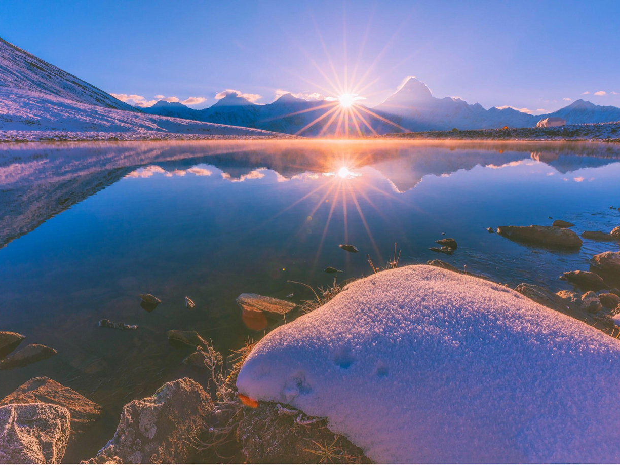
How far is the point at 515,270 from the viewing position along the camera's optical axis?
955cm

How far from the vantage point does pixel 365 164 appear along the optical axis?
39019 millimetres

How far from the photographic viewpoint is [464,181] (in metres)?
25.9

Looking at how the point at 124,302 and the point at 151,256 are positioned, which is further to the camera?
the point at 151,256

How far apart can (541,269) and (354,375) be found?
32.9 ft

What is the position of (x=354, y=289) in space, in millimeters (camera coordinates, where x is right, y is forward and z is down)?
(669, 4148, 865)

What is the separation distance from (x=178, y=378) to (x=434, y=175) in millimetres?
29591

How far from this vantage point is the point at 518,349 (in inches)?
113

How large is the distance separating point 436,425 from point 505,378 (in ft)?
2.64

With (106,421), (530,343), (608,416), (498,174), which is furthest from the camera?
(498,174)

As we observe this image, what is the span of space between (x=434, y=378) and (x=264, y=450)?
2183 mm

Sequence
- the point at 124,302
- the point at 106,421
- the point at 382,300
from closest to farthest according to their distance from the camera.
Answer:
the point at 382,300
the point at 106,421
the point at 124,302

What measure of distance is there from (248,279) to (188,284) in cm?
184

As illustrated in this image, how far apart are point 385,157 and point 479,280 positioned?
160 ft

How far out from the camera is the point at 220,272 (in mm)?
8975

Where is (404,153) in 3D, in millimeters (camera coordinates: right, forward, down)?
(19681, 57558, -16443)

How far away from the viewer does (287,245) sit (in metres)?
11.3

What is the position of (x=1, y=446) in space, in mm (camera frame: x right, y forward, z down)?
(-3618, 3034, 2509)

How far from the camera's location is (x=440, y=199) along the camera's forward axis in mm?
19061

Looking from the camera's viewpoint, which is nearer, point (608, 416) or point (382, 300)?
point (608, 416)

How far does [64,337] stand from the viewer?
233 inches

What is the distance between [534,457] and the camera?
2.32 m

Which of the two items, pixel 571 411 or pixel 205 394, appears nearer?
pixel 571 411
